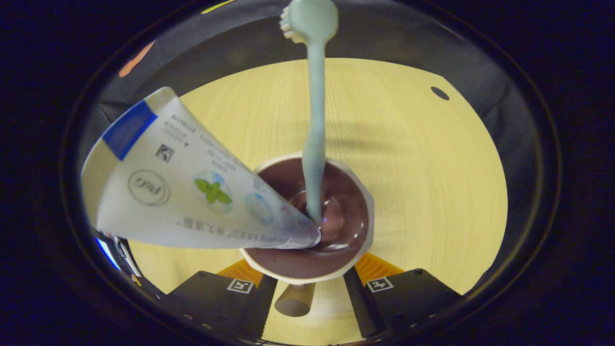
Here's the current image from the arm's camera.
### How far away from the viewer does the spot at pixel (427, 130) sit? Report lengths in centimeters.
~20.0 cm

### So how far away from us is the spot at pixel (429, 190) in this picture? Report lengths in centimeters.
~17.5 cm

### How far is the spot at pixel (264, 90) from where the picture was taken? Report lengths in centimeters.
~25.8 cm

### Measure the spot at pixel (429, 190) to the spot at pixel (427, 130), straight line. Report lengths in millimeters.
~122 mm

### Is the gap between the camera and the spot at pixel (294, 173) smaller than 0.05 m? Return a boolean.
false

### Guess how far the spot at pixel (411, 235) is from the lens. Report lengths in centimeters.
~16.2 cm

